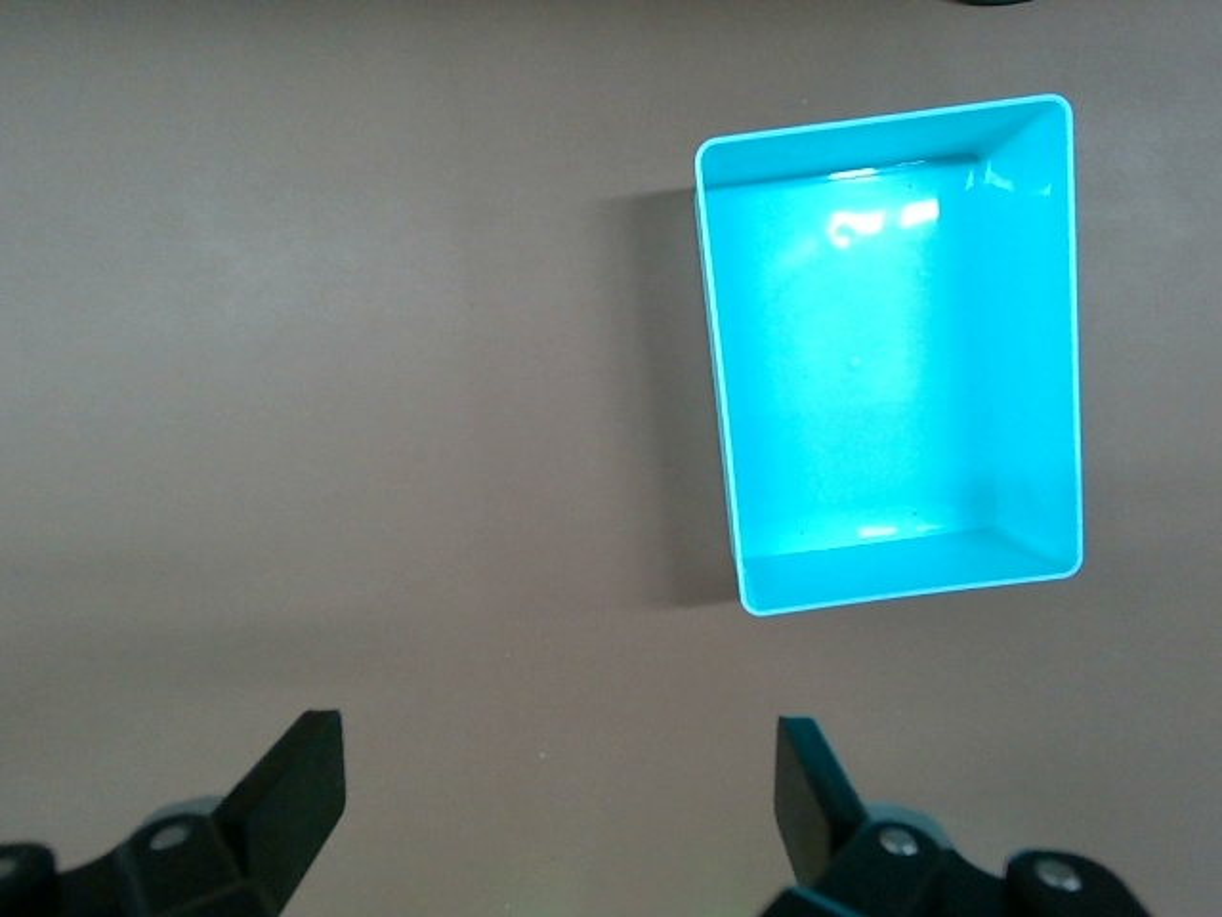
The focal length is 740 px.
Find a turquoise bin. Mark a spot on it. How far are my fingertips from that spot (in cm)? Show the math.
Where the fingertips would meet: at (566, 730), depth ≈ 16.4 cm
Turquoise bin: at (888, 256), depth ≈ 57.5 cm
Ahead = object depth − fingertip depth = 57.5 − 16.4 = 41.1 cm
Right of the fingertips ≈ 22.4 cm
Down from the fingertips ≈ -22.0 cm
Straight-line distance = √(ahead² + right² + down²) = √(41.1² + 22.4² + (-22.0)²) = 51.7 cm
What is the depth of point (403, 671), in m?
0.631
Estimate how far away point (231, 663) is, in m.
0.630
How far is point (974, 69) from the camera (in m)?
0.552
